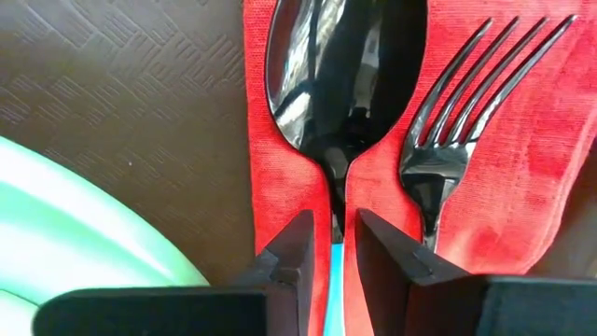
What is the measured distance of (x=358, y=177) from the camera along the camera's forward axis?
10.5 cm

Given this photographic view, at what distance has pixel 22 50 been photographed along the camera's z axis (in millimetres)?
87

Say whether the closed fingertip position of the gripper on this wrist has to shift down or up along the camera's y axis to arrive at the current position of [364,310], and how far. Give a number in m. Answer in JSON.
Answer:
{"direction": "down", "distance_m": 0.039}

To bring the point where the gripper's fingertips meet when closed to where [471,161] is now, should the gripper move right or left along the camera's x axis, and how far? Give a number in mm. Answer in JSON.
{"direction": "right", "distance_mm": 47}

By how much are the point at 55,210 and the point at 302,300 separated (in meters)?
0.094

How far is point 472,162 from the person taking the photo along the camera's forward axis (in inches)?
4.06

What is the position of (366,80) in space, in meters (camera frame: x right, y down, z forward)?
(0.019, -0.026, 0.090)

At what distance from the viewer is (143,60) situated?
0.091 m

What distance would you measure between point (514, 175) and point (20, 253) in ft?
0.580

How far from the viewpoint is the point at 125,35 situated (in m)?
0.087

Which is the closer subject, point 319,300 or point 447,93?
point 447,93

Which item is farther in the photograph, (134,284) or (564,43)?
(134,284)

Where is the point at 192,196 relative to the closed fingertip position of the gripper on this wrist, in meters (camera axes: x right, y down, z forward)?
(-0.052, -0.008, 0.002)

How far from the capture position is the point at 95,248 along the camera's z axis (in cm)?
11.0

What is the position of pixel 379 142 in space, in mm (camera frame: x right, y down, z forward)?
(25, -9, 100)

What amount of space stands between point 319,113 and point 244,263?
0.071 meters

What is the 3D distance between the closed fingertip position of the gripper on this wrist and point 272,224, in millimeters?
22

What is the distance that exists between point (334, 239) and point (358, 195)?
18mm

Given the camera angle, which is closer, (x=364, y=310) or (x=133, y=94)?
(x=133, y=94)

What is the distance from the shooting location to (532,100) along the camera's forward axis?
9.5 cm

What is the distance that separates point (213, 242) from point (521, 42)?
0.126m

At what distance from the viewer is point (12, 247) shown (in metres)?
0.106

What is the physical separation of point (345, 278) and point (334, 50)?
8.1cm

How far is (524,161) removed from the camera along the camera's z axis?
0.102 metres

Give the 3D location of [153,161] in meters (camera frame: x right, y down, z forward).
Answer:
(-0.052, -0.003, 0.105)
